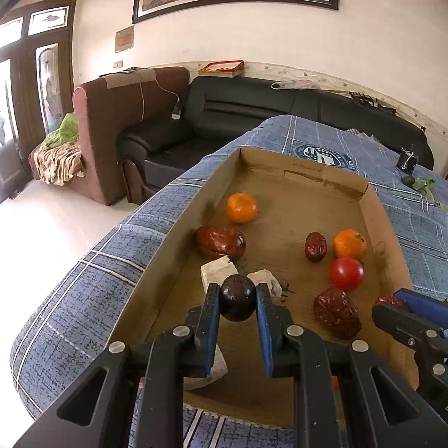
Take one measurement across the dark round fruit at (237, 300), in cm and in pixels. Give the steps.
Real size ≈ 2.6 cm
Opposite edges: (237, 274), (237, 322)
Size in pixels = 322 - 274 = 48 px
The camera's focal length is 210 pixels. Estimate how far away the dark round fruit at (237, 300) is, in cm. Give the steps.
Distance = focal length · real size / size in pixels = 210 · 2.6 / 48 = 11.4 cm
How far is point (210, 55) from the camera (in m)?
1.272
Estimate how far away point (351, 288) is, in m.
0.154
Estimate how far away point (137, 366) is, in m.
0.062
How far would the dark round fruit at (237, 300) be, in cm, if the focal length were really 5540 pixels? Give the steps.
Distance = focal length · real size / size in pixels = 5540 · 2.6 / 48 = 300.1 cm
